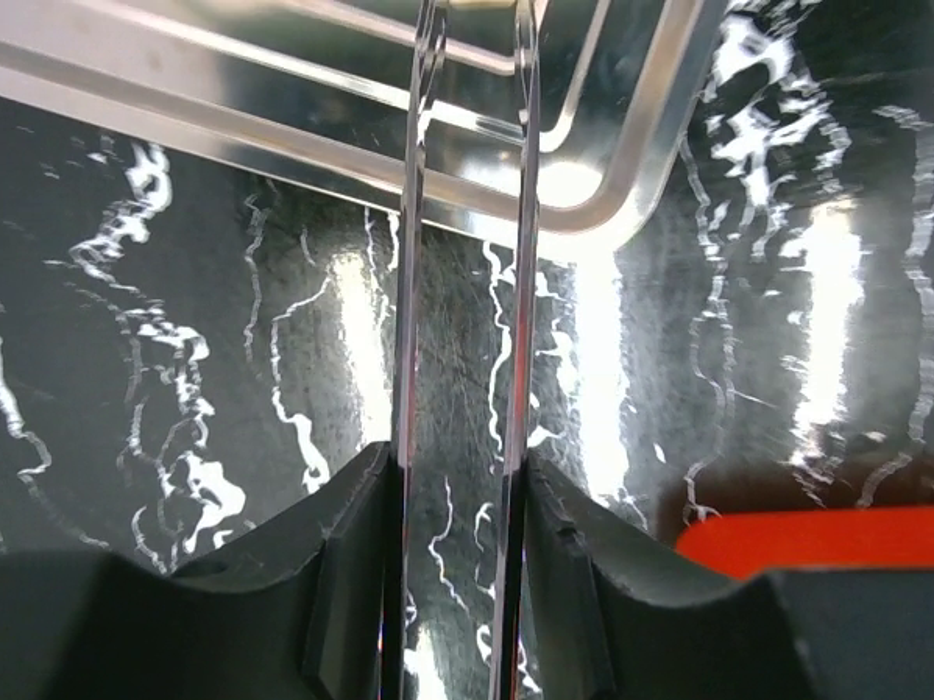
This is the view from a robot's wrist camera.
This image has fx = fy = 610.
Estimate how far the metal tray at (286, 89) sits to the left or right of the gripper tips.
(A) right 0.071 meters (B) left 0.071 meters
(B)
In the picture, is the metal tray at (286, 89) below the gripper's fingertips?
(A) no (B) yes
(A)
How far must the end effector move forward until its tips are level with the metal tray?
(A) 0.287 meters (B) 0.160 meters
(B)
